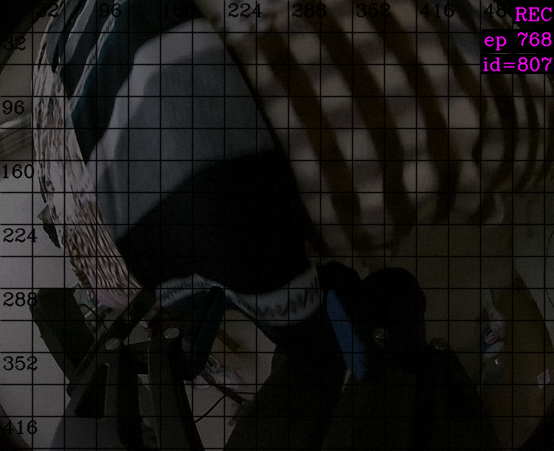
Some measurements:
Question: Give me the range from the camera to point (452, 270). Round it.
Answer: Roughly 38 centimetres.

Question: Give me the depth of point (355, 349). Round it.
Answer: Roughly 7 centimetres.

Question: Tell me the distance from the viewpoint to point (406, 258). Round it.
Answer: Roughly 42 centimetres.

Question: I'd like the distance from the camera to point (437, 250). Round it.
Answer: Roughly 39 centimetres.

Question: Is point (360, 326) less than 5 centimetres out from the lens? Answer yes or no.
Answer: No.

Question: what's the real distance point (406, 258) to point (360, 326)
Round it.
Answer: Roughly 44 centimetres.

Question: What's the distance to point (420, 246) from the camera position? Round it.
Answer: Roughly 40 centimetres.

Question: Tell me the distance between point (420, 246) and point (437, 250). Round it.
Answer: Roughly 5 centimetres.

